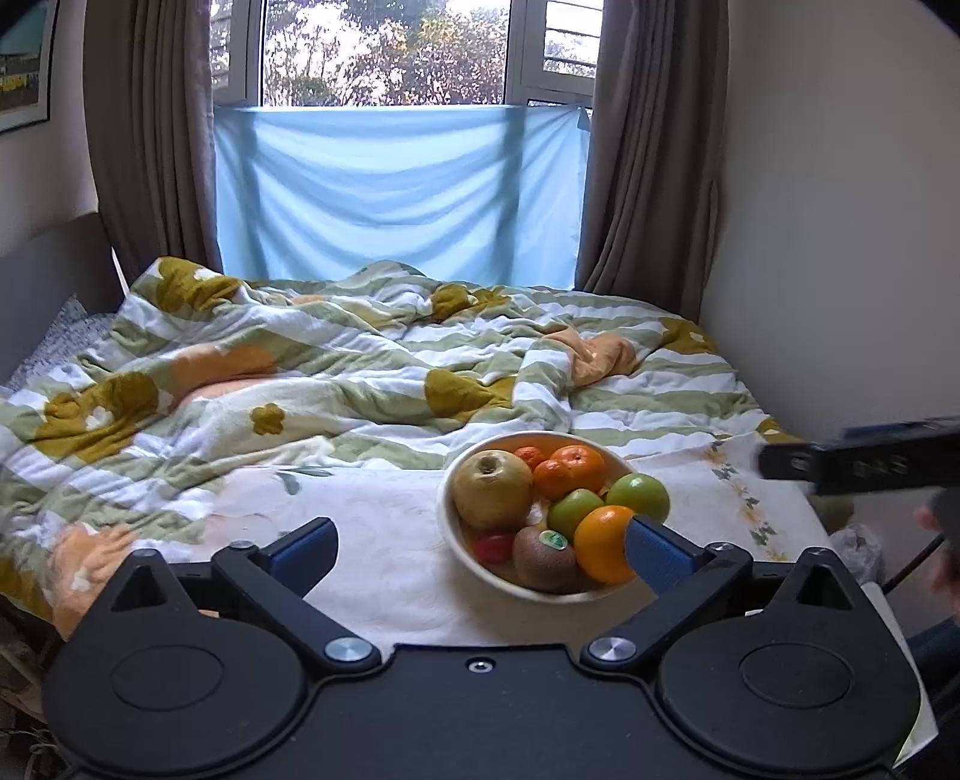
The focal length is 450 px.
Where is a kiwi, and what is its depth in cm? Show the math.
Location: (545, 559)
Opposite edges: (513, 559), (575, 559)
Apparent size = 575 - 513 = 62 px
Actual size: about 4.7 cm
Depth = focal length * actual size / apparent size = 450 * 4.7 / 62 = 34.1 cm
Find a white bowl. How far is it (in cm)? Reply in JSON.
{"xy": [451, 529], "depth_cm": 35.7}
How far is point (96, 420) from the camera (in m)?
0.679
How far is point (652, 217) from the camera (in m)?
1.306
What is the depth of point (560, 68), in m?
1.145
